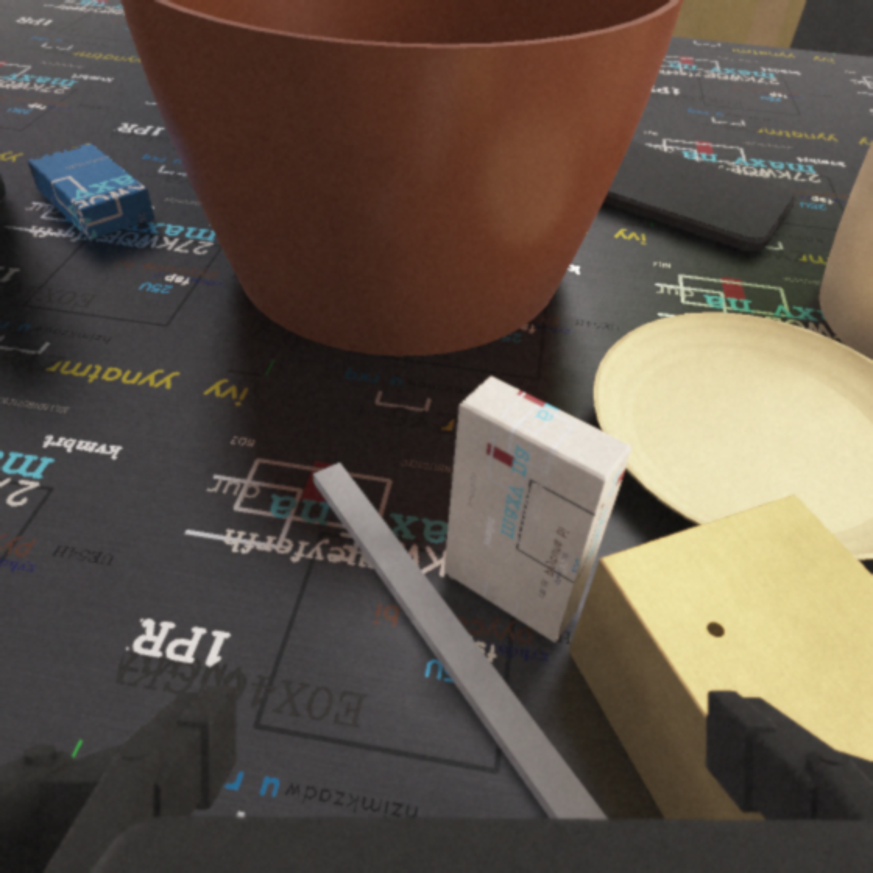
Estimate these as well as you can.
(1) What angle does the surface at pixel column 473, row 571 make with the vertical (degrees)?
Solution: 0°
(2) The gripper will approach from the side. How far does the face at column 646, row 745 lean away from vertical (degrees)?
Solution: 0°
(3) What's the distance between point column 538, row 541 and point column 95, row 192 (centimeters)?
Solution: 31 centimeters
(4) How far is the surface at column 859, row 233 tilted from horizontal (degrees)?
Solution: 86°
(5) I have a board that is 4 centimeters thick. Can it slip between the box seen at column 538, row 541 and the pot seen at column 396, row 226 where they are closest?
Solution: yes
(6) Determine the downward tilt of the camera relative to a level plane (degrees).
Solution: 45°
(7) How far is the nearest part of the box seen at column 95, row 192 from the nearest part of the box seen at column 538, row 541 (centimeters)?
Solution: 26 centimeters
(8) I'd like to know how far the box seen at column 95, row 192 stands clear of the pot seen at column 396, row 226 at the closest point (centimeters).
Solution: 5 centimeters
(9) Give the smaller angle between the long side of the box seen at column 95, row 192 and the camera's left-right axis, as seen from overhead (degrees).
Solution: 48°
